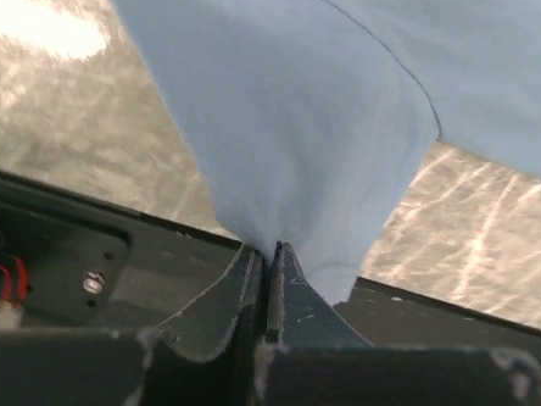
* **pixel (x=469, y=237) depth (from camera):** 37.0 centimeters
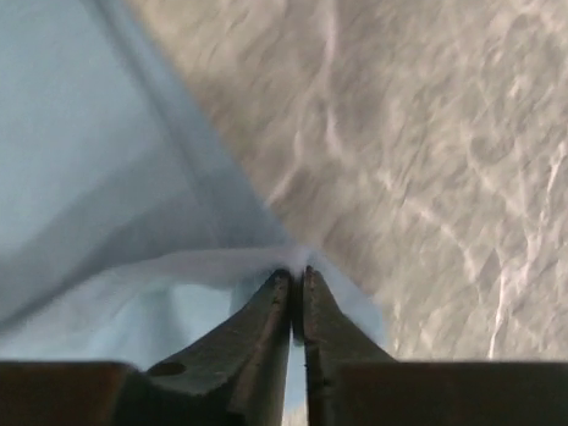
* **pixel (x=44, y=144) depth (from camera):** 16.9 centimeters
